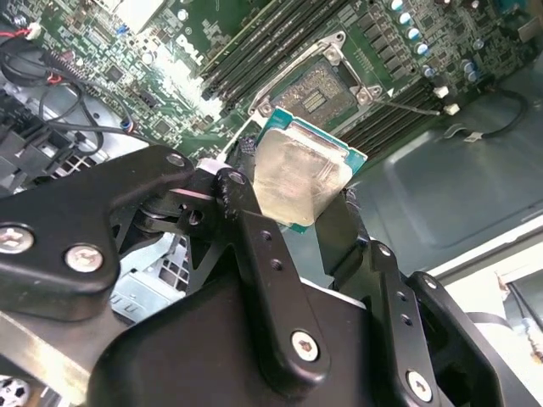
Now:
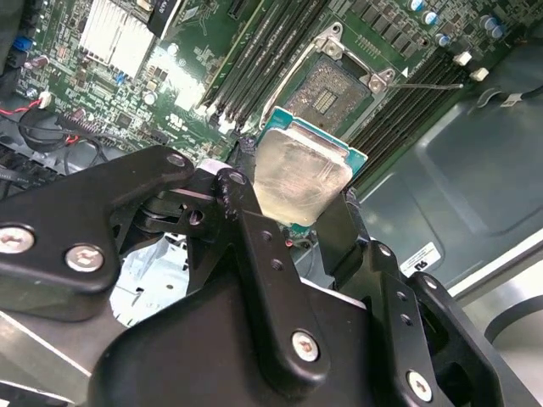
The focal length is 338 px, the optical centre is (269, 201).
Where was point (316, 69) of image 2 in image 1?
[313, 70]
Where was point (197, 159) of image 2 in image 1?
[180, 130]
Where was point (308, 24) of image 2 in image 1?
[316, 26]
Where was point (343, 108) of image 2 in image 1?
[329, 112]
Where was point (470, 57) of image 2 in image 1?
[447, 92]
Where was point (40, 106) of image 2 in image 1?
[27, 37]
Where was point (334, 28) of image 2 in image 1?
[338, 36]
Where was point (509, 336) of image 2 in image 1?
hidden
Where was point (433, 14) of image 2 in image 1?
[425, 47]
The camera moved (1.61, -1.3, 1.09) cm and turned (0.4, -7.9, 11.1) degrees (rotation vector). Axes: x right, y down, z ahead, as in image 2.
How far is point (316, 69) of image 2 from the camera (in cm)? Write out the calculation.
Match in image 1: (313, 70)
Lens distortion: small
Without the rotation = (313, 70) rotated by (-0.4, 7.9, -11.1) degrees = (334, 59)
Parallax in x = 334 - 316 = 18 px
Pixels from centre = 334 - 269 = 65 px
Depth = (focal length * move right - pixels from centre * move ahead) / parallax = (338 * 1.61 - 65 * 1.09) / 18 = (544.18 - 70.85) / 18 = 473.33 / 18 = 26.3 cm
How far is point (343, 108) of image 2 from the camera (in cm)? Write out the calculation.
Match in image 1: (329, 112)
Lens distortion: small
Without the rotation = (329, 112) rotated by (-0.4, 7.9, -11.1) degrees = (359, 97)
Parallax in x = 359 - 343 = 16 px
Pixels from centre = 359 - 269 = 90 px
Depth = (focal length * move right - pixels from centre * move ahead) / parallax = (338 * 1.61 - 90 * 1.09) / 16 = (544.18 - 98.1) / 16 = 446.08 / 16 = 27.9 cm
